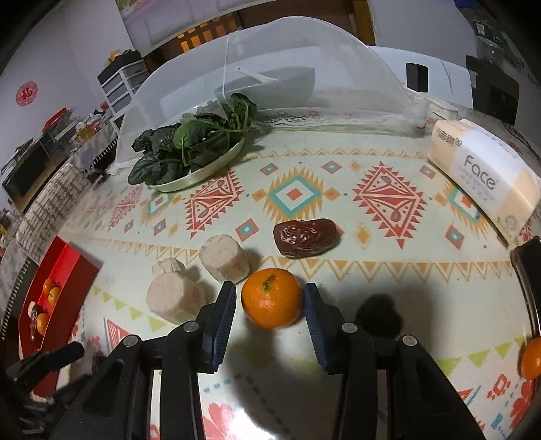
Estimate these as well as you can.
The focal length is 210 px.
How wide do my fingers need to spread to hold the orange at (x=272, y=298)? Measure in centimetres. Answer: Something like 3.5 cm.
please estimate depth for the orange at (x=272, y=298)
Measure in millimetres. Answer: I'd estimate 105 mm.
